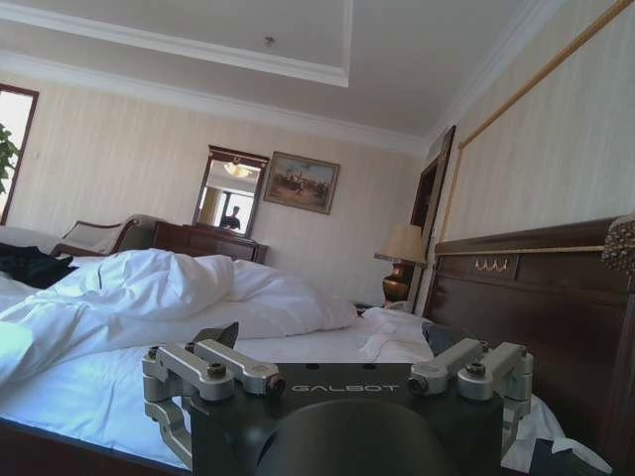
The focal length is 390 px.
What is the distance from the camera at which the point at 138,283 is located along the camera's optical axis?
3.514ft

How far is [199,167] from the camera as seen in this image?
15.134 ft

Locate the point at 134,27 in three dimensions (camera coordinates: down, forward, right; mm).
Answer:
(-1994, 3583, -1663)

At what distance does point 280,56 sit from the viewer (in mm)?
3526

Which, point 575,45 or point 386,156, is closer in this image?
point 575,45

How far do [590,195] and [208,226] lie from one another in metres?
3.94

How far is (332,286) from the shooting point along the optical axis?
445.2 cm

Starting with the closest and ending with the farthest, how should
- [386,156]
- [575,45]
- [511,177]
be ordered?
[575,45], [511,177], [386,156]

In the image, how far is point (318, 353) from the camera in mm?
1429

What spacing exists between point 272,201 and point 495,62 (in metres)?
2.70

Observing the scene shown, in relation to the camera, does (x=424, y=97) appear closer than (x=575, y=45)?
No

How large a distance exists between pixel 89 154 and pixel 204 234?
1.95 m

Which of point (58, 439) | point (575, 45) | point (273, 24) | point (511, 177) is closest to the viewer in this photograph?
point (58, 439)

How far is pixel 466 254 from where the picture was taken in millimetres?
2099

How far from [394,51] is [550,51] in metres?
1.31

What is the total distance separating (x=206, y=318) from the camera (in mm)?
1226

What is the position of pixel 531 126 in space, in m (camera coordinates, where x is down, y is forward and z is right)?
(-0.525, 1.762, 0.999)

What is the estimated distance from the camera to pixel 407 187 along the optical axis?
4452 mm

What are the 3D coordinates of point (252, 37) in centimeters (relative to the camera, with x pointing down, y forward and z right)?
(-175.2, 331.4, -51.9)

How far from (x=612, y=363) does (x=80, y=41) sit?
4821mm

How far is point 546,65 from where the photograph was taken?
174.4cm

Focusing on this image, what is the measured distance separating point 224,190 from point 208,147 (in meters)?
0.55

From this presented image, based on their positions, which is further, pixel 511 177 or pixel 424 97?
pixel 424 97
